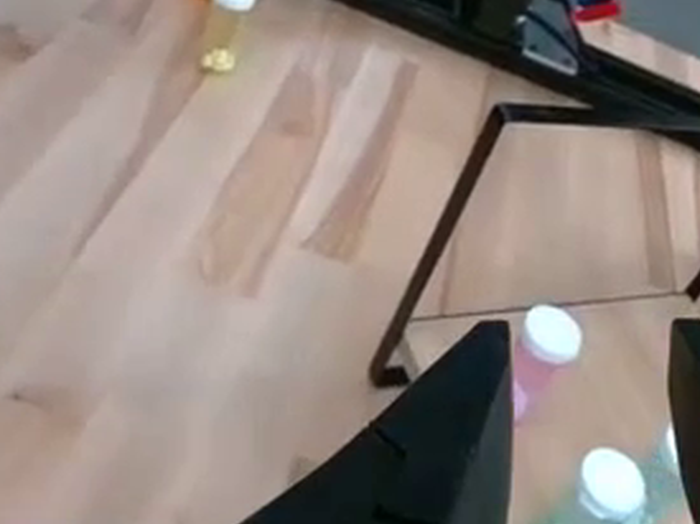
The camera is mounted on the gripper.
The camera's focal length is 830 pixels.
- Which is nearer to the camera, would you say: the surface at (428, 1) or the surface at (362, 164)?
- the surface at (362, 164)
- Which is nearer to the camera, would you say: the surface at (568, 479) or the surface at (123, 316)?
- the surface at (568, 479)
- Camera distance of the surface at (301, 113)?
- 56.9 cm
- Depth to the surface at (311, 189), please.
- 52.1 cm
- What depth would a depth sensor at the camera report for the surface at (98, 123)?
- 50.8 cm
